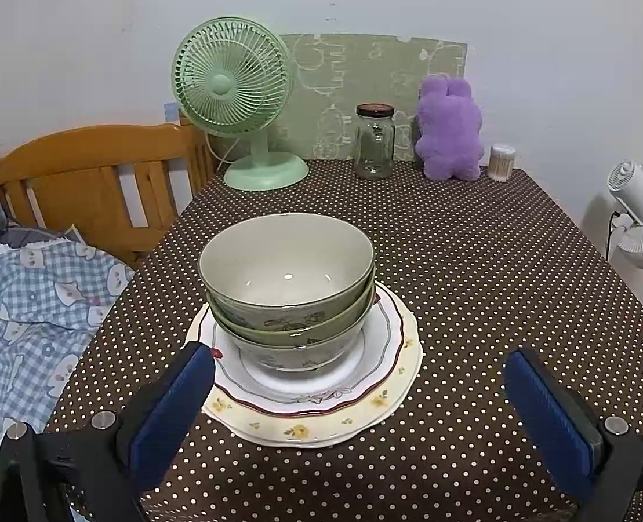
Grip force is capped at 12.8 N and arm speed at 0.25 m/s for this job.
Prompt: How far off is the point at pixel x=470, y=280 from whoever took this picture? Give it in inches. Just the number.
Response: 16.4

Prompt: Determine whether the point at pixel x=87, y=181 is positioned at a distance of less than 10 in from the camera. Write 1 for yes and 0 for no.
Response: 0

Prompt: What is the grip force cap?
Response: The grip force is capped at 12.8 N.

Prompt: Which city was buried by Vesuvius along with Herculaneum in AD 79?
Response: Pompeii was buried along with Herculaneum when Vesuvius erupted in AD 79.

Prompt: What is the depth value of the purple plush toy at pixel x=450, y=132? Give it in inches. Just the number.
Response: 24.4

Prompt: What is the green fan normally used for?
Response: Moving air to cool people

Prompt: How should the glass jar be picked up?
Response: Grip it gently but securely around its body, since the glass could crack or slip.

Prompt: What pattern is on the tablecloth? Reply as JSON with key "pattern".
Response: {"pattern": "polka dots"}

Prompt: The point at x=247, y=350 and the small container at pixel x=503, y=162: how much farther off is the second one? Give it in inches. Just the number.
Response: 16.0

